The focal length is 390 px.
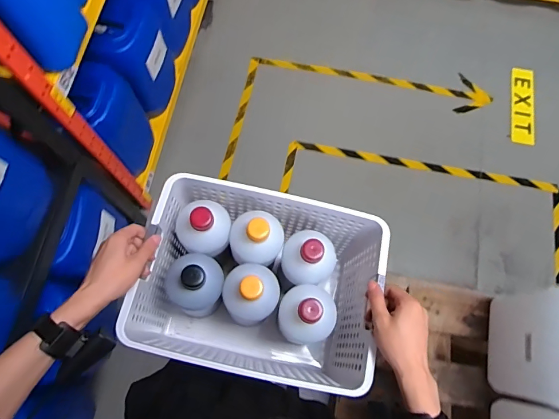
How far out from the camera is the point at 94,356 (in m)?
0.491

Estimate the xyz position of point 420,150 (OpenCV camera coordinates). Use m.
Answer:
(0.671, -0.279, 1.875)

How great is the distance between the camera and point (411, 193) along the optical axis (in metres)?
1.595

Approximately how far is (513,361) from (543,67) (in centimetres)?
178.3

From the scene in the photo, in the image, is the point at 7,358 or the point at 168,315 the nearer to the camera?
the point at 7,358

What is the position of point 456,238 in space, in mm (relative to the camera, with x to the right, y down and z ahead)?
(713, 119, 1592)

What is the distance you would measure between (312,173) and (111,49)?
0.881 m

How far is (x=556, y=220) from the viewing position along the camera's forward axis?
1649 millimetres

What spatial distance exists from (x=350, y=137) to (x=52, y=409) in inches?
61.79

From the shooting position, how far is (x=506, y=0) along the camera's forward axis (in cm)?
199.1

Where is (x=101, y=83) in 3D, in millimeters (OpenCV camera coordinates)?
(-553, -390, 1223)

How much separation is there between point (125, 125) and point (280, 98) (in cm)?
76.5

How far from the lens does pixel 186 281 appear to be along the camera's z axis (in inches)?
21.12

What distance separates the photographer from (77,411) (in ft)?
4.060

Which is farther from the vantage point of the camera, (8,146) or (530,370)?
(8,146)

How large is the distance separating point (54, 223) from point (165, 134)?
2.395 feet

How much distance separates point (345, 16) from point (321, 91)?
0.559 m

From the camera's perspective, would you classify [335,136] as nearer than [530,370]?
No

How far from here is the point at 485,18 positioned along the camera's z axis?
193.8 cm

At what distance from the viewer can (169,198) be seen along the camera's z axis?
59.5 cm

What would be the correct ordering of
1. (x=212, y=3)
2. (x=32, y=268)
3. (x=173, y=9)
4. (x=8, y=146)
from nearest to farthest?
(x=8, y=146), (x=32, y=268), (x=173, y=9), (x=212, y=3)

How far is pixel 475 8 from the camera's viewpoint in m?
1.960

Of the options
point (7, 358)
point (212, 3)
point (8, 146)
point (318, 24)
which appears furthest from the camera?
point (318, 24)
